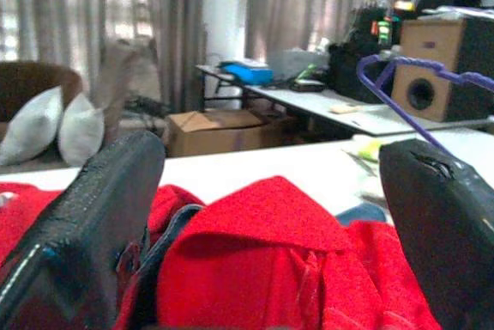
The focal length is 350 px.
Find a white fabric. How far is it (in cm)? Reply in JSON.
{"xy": [21, 138], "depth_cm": 120.5}
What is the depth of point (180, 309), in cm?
17.0
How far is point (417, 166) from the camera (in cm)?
8.0
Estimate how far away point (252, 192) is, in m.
0.237
